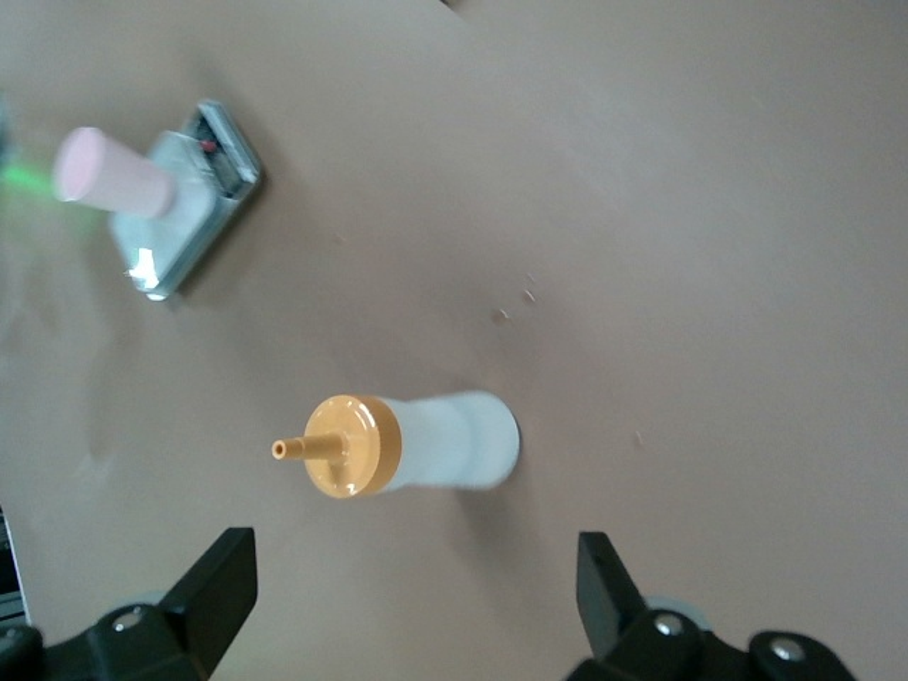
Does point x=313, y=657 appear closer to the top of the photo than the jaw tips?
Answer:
no
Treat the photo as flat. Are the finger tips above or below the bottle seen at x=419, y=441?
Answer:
below
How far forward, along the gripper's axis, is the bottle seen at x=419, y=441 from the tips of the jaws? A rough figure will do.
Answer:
14 centimetres
